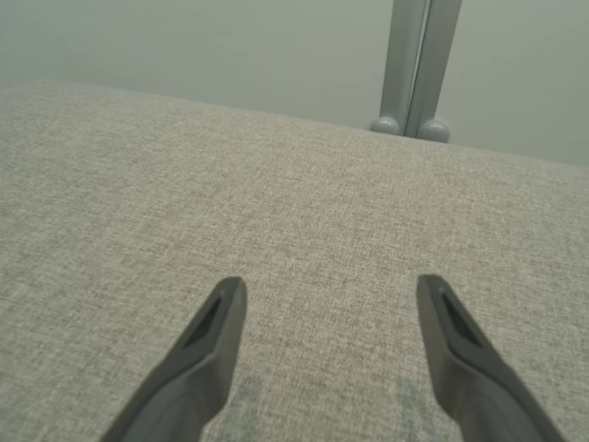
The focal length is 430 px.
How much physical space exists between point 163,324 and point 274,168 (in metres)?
0.104

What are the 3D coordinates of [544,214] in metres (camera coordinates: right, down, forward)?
(0.114, -0.003, 0.192)

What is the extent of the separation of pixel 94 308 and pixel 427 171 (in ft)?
0.543

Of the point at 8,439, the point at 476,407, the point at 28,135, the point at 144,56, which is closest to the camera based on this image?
the point at 476,407

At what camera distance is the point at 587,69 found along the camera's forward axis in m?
0.448

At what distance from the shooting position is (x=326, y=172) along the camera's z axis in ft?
0.701

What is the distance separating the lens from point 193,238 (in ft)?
0.547

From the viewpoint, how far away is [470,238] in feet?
0.571

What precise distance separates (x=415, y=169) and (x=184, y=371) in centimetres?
17.8

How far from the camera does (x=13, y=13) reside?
1.897ft

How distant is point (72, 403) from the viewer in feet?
0.372

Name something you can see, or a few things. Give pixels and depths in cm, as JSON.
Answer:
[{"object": "metal post", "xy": [412, 35], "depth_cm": 47.8}]

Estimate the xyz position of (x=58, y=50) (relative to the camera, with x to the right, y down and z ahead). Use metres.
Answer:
(-0.312, -0.225, 0.597)

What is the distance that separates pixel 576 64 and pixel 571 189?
31.6 centimetres

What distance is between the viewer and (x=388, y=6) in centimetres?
46.5

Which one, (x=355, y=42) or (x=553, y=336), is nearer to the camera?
(x=553, y=336)

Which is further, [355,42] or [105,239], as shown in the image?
[355,42]

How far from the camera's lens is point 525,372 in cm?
12.4
